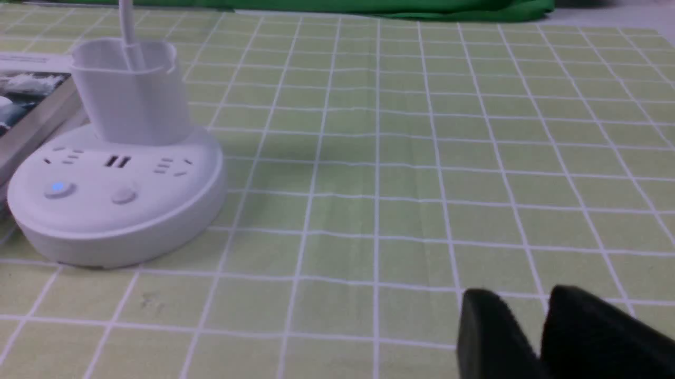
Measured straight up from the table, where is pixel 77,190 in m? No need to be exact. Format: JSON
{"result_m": 0.03}
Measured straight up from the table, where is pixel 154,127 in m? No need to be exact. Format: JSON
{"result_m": 0.05}
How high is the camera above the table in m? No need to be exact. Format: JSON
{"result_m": 0.23}
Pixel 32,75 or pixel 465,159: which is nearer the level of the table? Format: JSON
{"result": "pixel 465,159"}
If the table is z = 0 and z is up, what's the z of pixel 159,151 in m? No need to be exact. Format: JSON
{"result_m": 0.03}
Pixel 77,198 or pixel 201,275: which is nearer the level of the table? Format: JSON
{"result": "pixel 201,275"}
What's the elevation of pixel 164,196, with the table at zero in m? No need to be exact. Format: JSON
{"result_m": 0.03}
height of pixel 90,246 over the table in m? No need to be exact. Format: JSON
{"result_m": 0.02}
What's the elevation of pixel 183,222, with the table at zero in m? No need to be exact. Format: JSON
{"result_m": 0.02}
